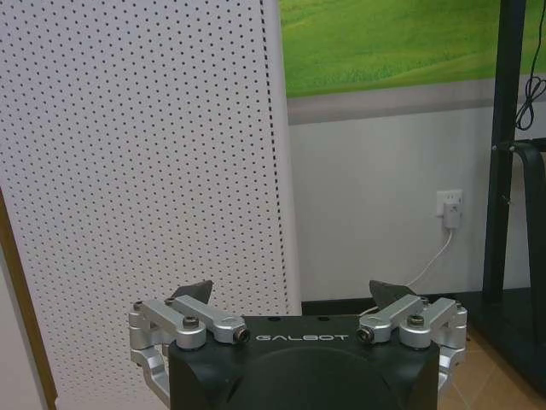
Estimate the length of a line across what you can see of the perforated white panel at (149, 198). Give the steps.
Physical size ≈ 53.4 cm
Edges: (7, 209), (287, 189)
Size in pixels = √((287 − 7)² + (209 − 189)²) = 281 px
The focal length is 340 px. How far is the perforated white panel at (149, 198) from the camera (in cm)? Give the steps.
Depth = focal length × physical size ÷ size in pixels = 340 × 53.4 ÷ 281 = 64.6 cm
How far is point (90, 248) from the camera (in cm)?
64.8
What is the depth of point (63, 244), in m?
0.648
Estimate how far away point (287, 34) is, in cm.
101.6
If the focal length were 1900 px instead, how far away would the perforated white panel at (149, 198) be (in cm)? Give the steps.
Depth = focal length × physical size ÷ size in pixels = 1900 × 53.4 ÷ 281 = 361.1 cm
